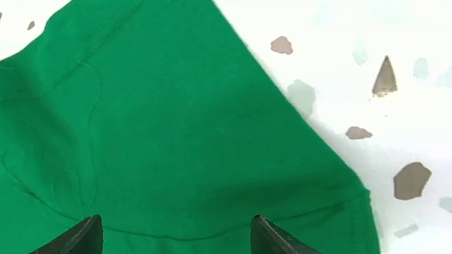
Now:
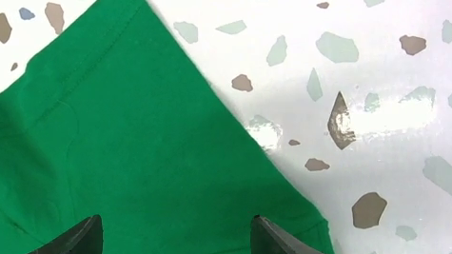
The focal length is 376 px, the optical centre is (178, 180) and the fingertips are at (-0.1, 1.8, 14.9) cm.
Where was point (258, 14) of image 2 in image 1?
out of view
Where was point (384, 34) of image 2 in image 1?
out of view
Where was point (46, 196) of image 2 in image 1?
[65, 164]
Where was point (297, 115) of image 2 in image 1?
[339, 80]
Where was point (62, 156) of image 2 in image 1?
[83, 121]
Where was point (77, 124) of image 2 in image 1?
[100, 87]
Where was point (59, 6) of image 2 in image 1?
out of view
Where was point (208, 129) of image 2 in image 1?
[244, 94]
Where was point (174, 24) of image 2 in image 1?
out of view
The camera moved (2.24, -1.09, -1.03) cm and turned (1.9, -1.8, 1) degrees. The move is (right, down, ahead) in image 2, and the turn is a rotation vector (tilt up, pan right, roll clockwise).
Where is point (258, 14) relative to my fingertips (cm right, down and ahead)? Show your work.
Same point in image 1: out of view, so can't triangulate
Depth ≈ 18.7 cm
Right of the camera = (x − centre x) × depth / focal length = (258 − 178) × 18.7 / 376 = 4.0 cm
Down from the camera = (y − centre y) × depth / focal length = (14 − 180) × 18.7 / 376 = -8.3 cm
Offset = (right, down, depth) − fingertips = (4.0, -8.3, 18.7) − (-0.1, 1.8, 14.9) = (4.1, -10.1, 3.8) cm
Between the fingers? no
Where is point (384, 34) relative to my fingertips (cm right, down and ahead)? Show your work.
Same point in image 1: out of view, so can't triangulate
Depth ≈ 17.2 cm
Right of the camera ≈ 9.6 cm
Down from the camera ≈ -6.8 cm
Offset = (right, down, depth) − fingertips = (9.6, -6.8, 17.2) − (-0.1, 1.8, 14.9) = (9.7, -8.6, 2.3) cm
Between the fingers? no
